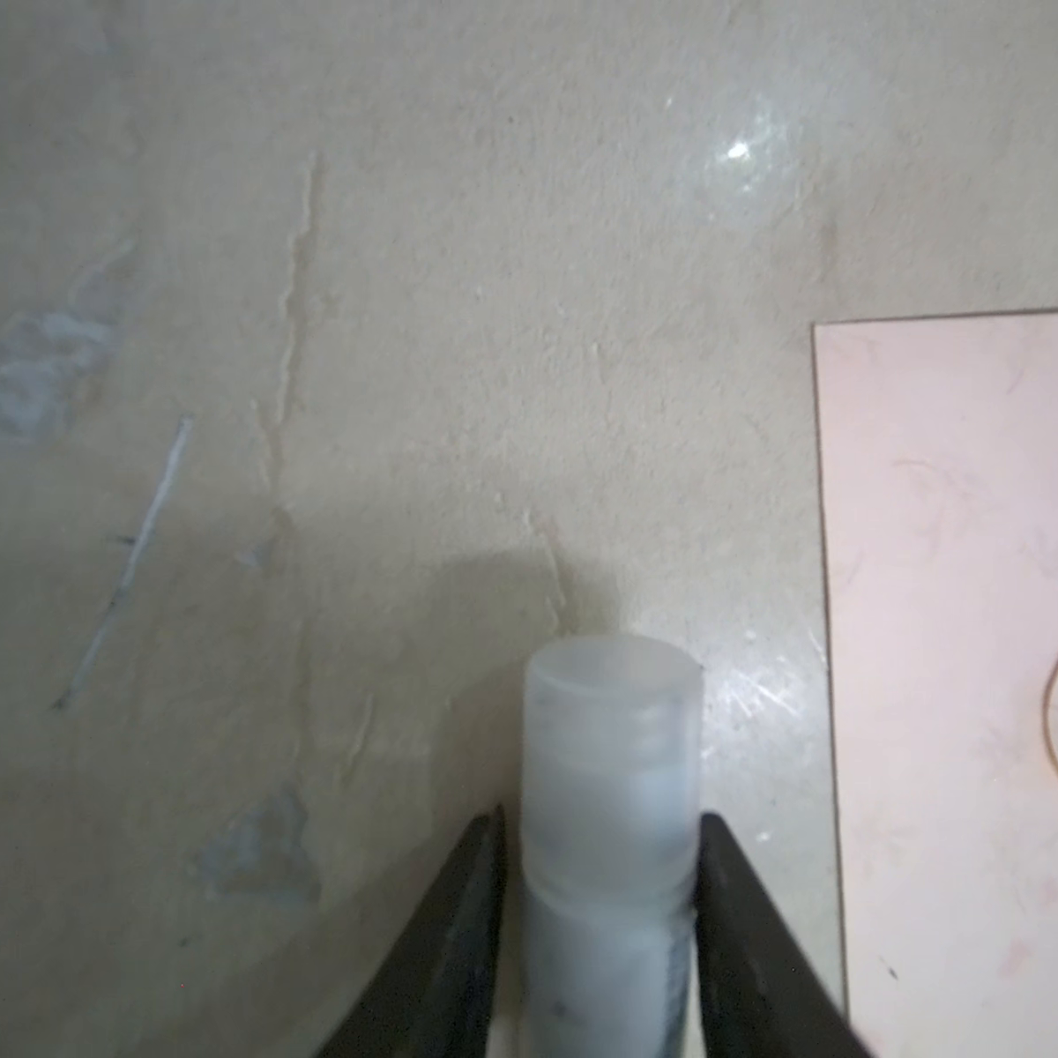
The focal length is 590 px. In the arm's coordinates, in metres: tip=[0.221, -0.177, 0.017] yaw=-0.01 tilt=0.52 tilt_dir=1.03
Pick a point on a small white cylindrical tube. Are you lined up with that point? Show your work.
Small white cylindrical tube: at (590, 953)
Spot straight below the gripper: (590, 854)
Gap right in the image ~ -0.005 m
Gap up in the image ~ -0.004 m
Image right, in the arm's axes = (cos(yaw), sin(yaw)) = (cos(-0.01), sin(-0.01)) = (1.000, -0.010)
Image up, in the arm's axes = (-sin(yaw), cos(yaw)) = (0.010, 1.000)
Move = gap right * image right + gap up * image up = -0.005 * (1.000, -0.010) + (-0.004) * (0.010, 1.000) = (-0.005, -0.004) m
New position = tip + move = (0.221, -0.177) + (-0.005, -0.004) = (0.216, -0.181) m
Distance to move = sqrt((-0.005)**2 + (-0.004)**2) = 0.006 m
Lined up (within 0.02 m)? 0.006 < 0.02, so yes
